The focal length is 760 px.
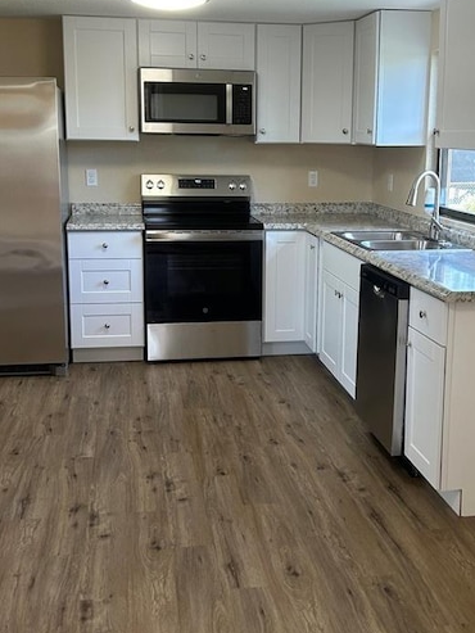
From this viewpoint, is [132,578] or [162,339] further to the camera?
[162,339]

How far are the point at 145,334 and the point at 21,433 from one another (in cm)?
129

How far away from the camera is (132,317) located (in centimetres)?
501

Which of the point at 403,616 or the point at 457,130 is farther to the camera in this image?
the point at 457,130

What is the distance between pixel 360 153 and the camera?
5.64m

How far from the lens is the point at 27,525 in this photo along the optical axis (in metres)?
3.04

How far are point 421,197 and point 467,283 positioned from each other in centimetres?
182

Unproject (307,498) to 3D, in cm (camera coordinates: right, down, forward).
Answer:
(30, 77, 323)

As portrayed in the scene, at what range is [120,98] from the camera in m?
4.97

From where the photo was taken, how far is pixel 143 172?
17.9 ft

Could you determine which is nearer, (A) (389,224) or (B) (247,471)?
(B) (247,471)

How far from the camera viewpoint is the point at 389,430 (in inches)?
136

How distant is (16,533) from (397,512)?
1.51 meters

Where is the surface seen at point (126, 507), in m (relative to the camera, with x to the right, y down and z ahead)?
(-0.45, 0.78, 3.17)

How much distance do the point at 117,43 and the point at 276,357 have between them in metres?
2.34

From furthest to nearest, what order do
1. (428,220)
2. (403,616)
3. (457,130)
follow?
1. (428,220)
2. (457,130)
3. (403,616)

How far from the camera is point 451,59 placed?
3398 mm

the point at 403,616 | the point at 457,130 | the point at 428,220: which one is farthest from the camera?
the point at 428,220

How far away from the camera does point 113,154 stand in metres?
5.38

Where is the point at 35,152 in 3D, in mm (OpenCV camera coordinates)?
(-1210, -987, 4544)

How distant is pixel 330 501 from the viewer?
321 cm

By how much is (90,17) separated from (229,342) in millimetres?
2302

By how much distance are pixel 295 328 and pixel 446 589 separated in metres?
2.69
